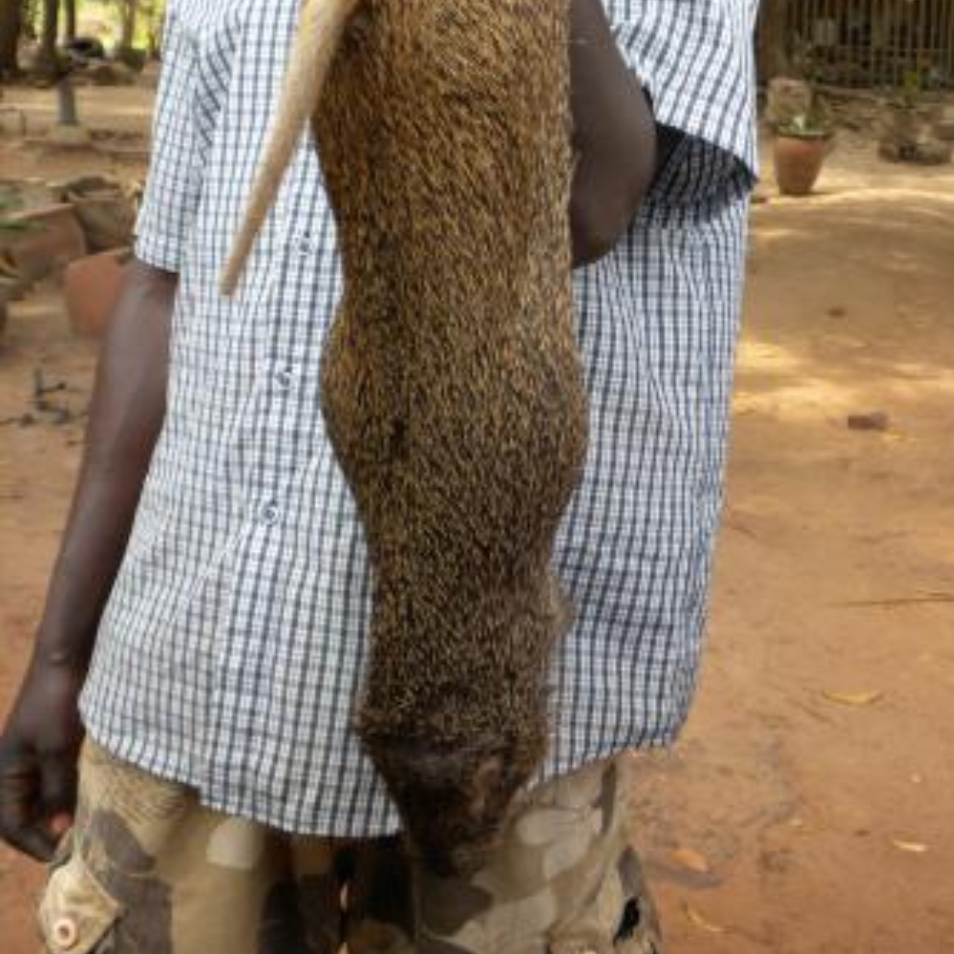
Between the rodent's tail at 307,70 and the camouflage shorts at 336,898, the one that comes first in depth is the rodent's tail.
The distance from the camera to the spot at pixel 714,133 is 1.61 m.
The estimated depth of the dead rodent at 442,302 from the camera is 1.42 m.
From the viewpoint of this photo, the checkered shirt at 247,365 is 1.75 m away.
